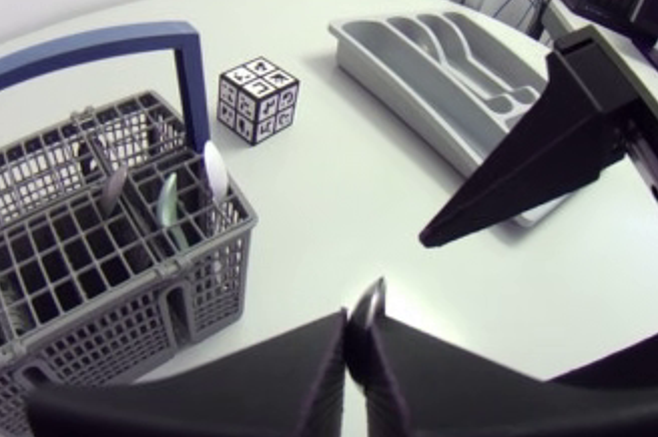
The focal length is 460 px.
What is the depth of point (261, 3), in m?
0.692
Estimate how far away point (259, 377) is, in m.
0.062
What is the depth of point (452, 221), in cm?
15.3
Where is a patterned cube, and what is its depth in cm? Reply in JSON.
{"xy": [257, 99], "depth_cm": 42.6}
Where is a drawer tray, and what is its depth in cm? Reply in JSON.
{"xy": [464, 59], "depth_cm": 66.8}
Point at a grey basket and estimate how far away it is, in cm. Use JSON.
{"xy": [61, 269], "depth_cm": 20.8}
